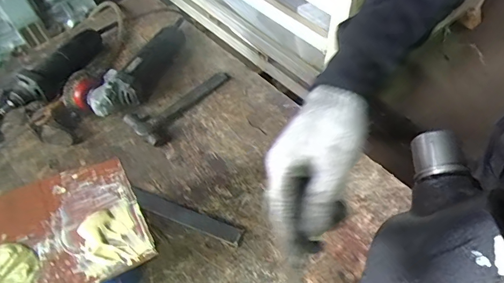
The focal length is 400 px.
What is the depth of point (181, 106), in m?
0.85
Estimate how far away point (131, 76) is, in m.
0.86
